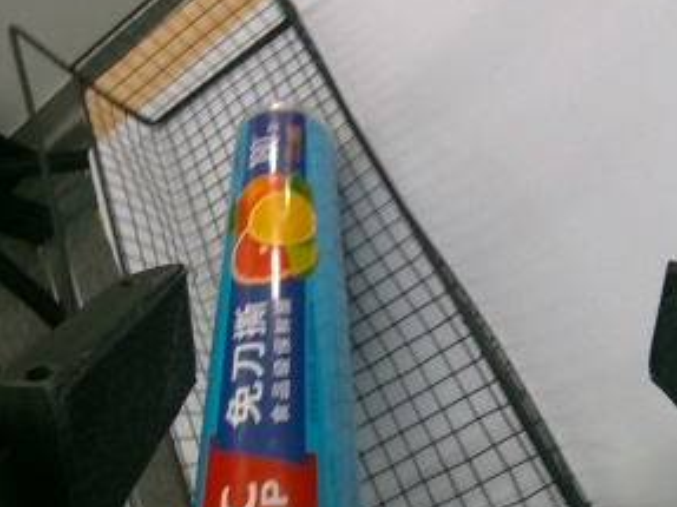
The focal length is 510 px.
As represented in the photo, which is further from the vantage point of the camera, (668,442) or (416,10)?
(416,10)

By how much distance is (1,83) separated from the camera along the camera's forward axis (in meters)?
1.359

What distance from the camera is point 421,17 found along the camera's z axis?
32.8 cm

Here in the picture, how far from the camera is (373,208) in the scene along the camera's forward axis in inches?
11.96

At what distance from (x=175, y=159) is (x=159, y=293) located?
322mm

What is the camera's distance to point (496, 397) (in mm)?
247

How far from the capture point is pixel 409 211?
0.940 ft

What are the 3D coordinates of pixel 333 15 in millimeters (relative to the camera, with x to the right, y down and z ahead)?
(-3, -168, 361)

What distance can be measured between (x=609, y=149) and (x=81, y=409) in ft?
0.874

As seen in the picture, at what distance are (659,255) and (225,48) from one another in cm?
32.6

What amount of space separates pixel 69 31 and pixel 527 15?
4.417ft

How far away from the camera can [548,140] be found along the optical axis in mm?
271

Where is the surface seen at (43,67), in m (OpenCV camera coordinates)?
(-0.764, -0.484, 1.366)

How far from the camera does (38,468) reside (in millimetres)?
63

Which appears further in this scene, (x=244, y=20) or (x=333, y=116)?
(x=244, y=20)

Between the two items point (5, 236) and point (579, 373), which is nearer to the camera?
point (579, 373)

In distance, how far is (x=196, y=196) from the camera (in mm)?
365

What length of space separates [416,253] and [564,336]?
0.088 m

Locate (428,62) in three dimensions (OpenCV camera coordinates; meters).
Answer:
(0.056, -0.119, 0.316)

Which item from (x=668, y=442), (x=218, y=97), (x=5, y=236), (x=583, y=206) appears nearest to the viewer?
(x=668, y=442)

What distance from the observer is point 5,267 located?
1325mm

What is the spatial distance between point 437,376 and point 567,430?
6.6cm

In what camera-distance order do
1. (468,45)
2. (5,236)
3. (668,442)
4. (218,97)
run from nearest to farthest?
1. (668,442)
2. (468,45)
3. (218,97)
4. (5,236)
